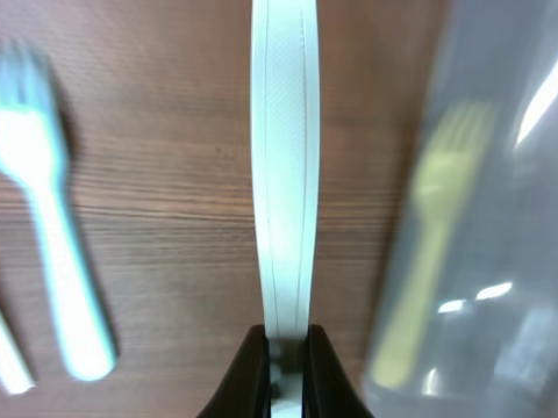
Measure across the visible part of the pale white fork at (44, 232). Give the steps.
Real span ≈ 16.7 cm
Endpoints: (0, 40), (79, 379)
Span in pixels = √((79 - 0)² + (379 - 40)²) = 348 px
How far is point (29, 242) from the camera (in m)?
0.172
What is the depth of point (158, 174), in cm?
16.7
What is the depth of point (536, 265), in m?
0.210
